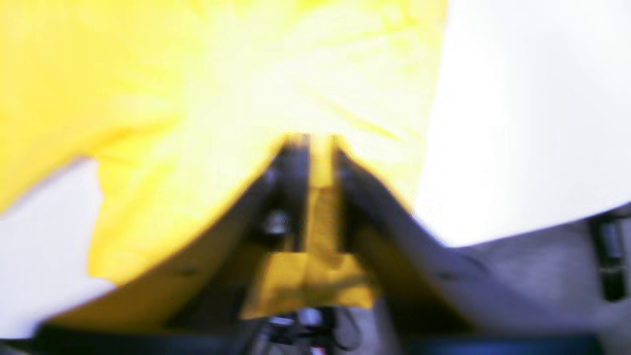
camera range to the spot at pixel (577, 241) ... 81.3 cm
